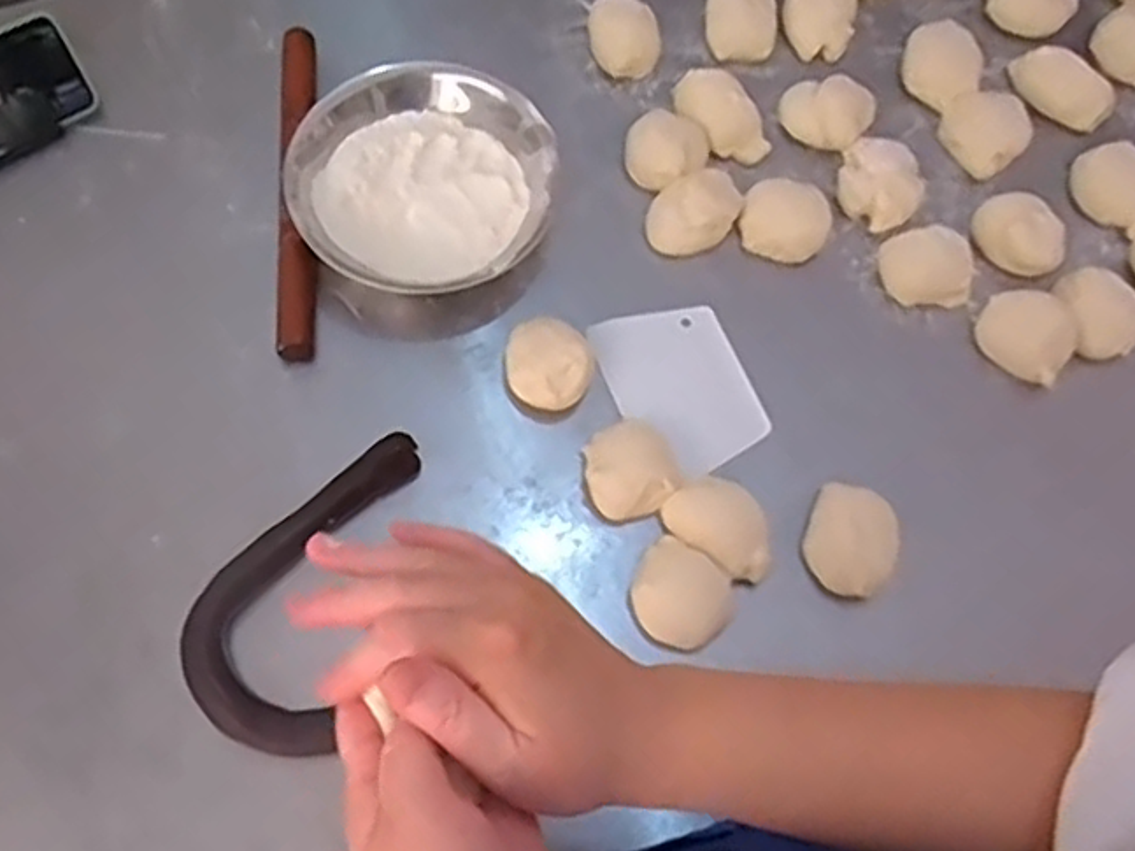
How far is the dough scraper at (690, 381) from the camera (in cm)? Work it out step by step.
Opposite edges: (628, 315), (708, 474)
Physical size ≈ 12.4 cm
Size in pixels = √((708 - 628)² + (474 - 315)²) = 178 px
Focal length ≈ 1000 px
Distance = focal length × physical size / size in pixels = 1000 × 12.4 / 178 = 69.7 cm
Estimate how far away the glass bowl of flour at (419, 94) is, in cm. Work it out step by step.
Opposite edges: (282, 166), (558, 166)
Physical size ≈ 19.7 cm
Size in pixels = 558 - 282 = 276 px
Distance = focal length × physical size / size in pixels = 1000 × 19.7 / 276 = 71.4 cm
